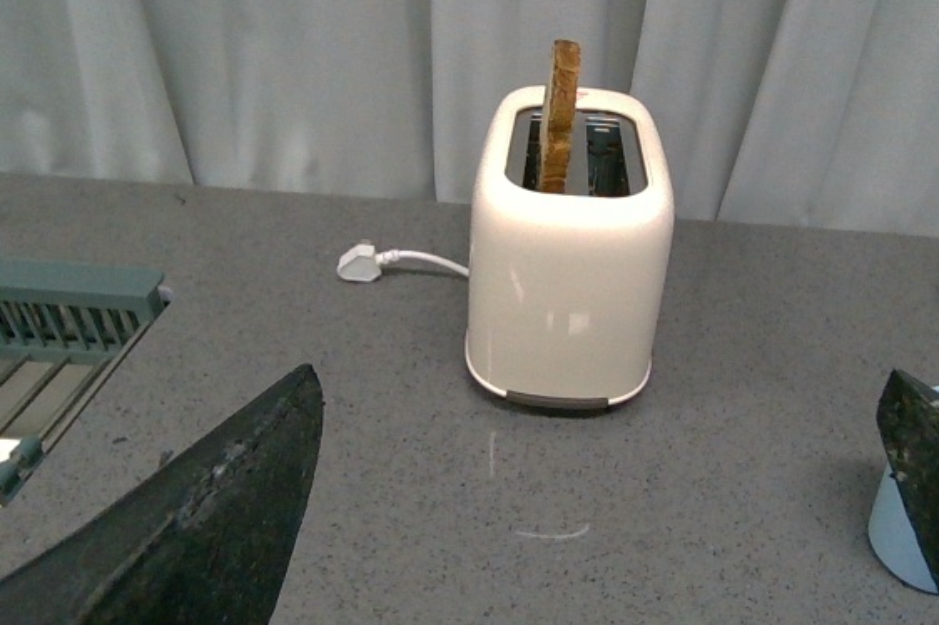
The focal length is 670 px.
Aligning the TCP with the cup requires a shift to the right.
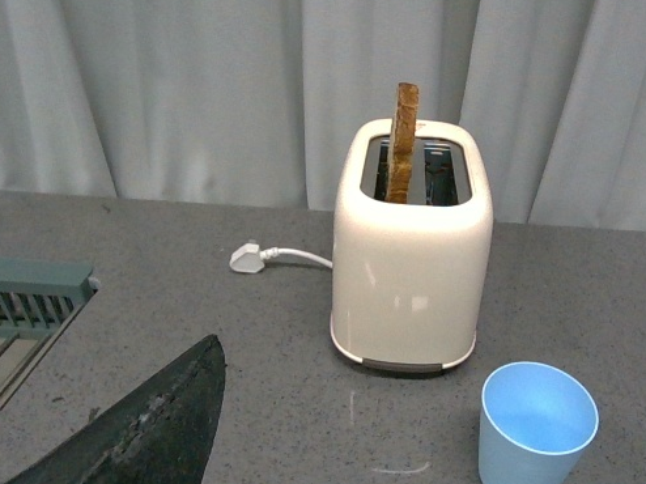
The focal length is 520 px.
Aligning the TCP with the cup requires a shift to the right.
